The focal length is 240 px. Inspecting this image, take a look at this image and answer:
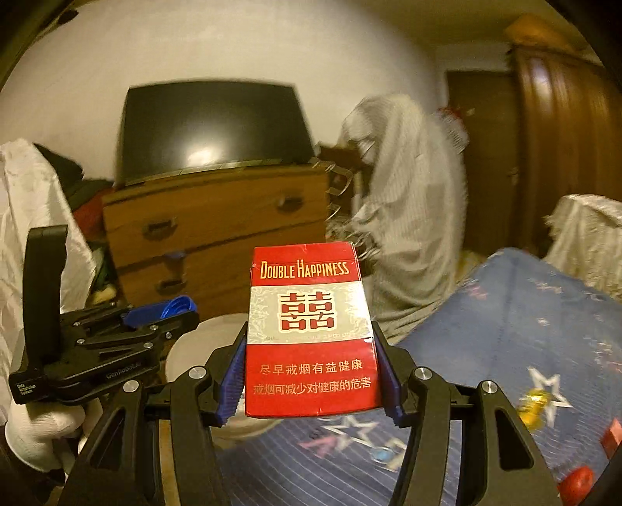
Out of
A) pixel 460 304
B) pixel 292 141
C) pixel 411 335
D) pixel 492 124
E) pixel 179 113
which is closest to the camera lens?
pixel 411 335

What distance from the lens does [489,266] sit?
0.73 metres

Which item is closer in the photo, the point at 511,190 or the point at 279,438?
the point at 279,438

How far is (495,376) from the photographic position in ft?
1.04

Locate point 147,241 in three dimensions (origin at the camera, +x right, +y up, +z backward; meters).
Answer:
(-0.459, 0.074, -0.554)

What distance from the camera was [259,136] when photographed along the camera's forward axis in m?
0.88

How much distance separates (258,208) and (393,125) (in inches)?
38.05

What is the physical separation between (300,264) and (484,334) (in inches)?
20.67

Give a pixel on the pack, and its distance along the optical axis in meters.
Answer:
(308,331), 0.101 meters

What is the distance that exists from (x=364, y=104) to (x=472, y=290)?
4.135 feet

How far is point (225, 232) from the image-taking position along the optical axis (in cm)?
69.0

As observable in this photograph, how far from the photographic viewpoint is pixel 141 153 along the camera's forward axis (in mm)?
626

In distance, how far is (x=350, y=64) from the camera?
3.645 ft

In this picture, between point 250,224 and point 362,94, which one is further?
point 362,94

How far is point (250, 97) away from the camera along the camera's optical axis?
84.7 centimetres

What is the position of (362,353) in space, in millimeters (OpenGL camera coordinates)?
(21, -36, -95)

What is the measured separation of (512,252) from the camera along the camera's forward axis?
86.1 cm

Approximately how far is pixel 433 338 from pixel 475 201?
2242 mm
